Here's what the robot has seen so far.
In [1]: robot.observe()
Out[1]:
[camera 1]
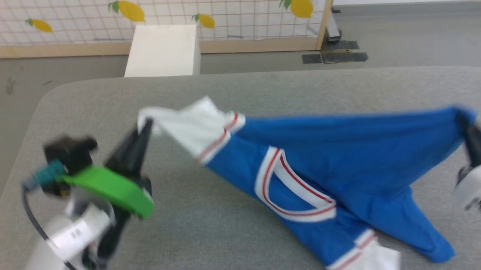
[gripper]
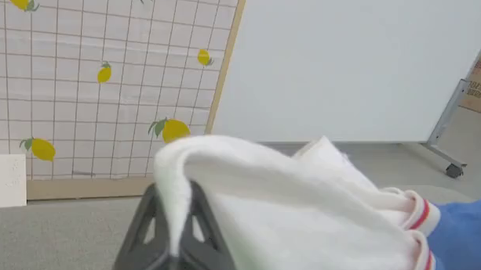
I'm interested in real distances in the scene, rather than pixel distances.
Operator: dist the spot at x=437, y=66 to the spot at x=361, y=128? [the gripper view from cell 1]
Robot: 32 cm
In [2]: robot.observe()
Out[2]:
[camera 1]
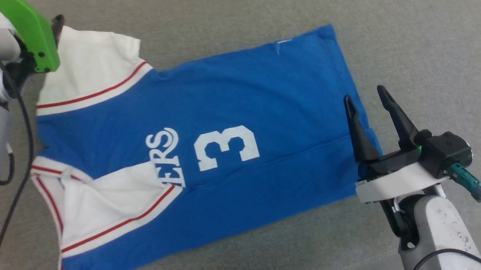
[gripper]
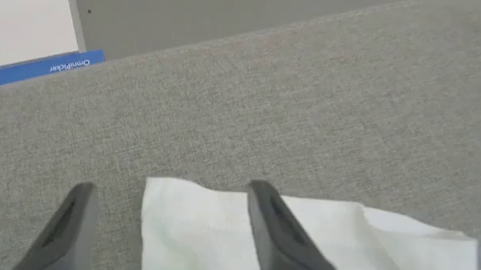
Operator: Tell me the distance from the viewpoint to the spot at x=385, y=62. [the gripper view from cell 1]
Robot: 137 cm
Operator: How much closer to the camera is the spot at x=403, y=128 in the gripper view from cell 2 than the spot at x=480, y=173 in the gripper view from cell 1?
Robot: 153 cm
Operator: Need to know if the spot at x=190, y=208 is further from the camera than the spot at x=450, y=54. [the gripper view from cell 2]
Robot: nope
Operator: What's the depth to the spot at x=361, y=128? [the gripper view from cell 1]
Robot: 148 cm
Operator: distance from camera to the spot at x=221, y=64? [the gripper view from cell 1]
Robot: 89 cm
